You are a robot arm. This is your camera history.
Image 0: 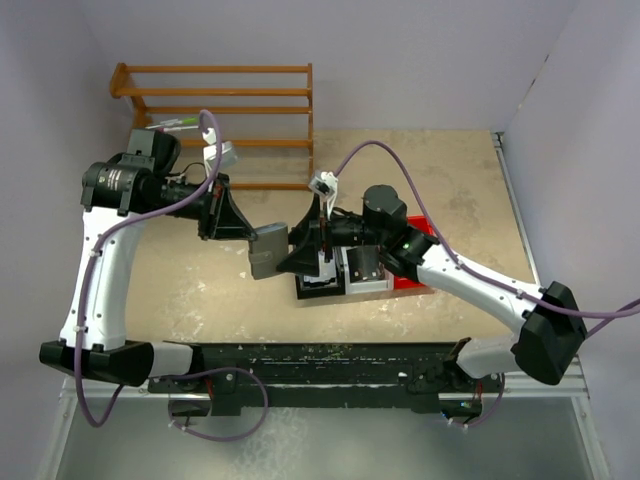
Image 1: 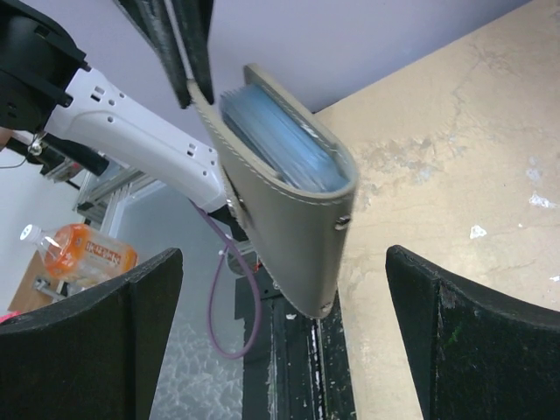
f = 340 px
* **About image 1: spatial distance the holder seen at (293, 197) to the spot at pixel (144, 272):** 5.4cm.
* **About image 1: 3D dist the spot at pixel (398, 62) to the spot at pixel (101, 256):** 65.1cm.
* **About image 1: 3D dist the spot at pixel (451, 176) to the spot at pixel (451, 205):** 4.3cm.
